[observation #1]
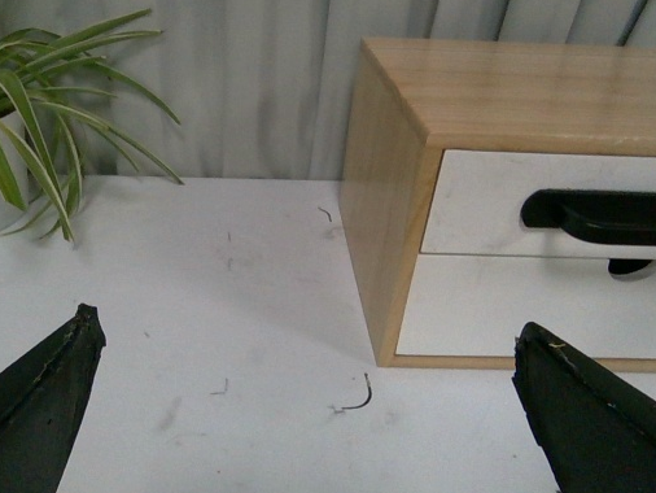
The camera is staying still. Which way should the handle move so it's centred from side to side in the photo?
left
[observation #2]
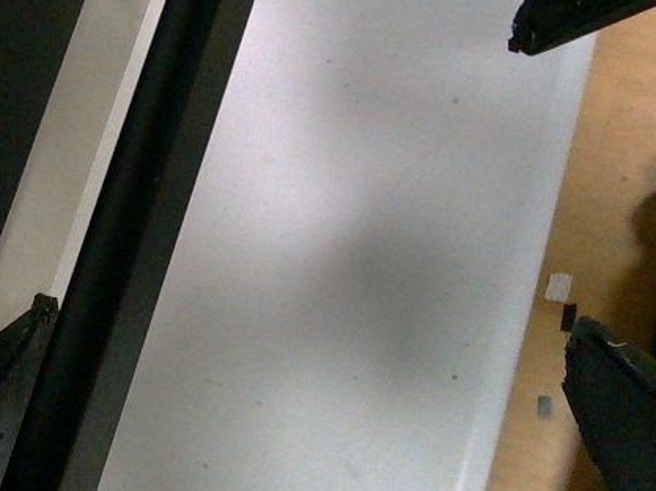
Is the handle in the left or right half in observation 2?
left
